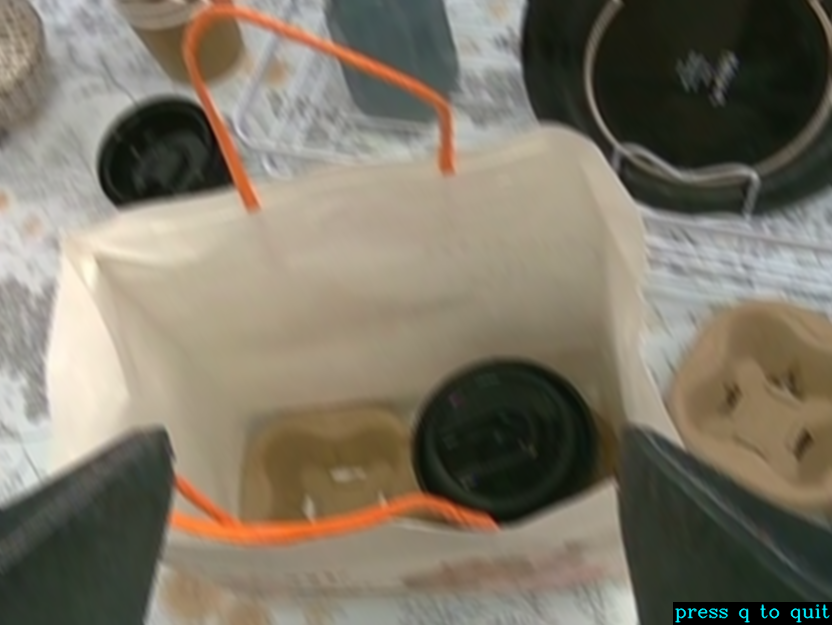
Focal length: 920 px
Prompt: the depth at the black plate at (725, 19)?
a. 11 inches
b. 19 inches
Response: b. 19 inches

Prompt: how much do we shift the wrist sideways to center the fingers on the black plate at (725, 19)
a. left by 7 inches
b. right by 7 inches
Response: b. right by 7 inches

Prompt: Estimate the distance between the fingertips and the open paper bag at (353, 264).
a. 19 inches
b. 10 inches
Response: b. 10 inches

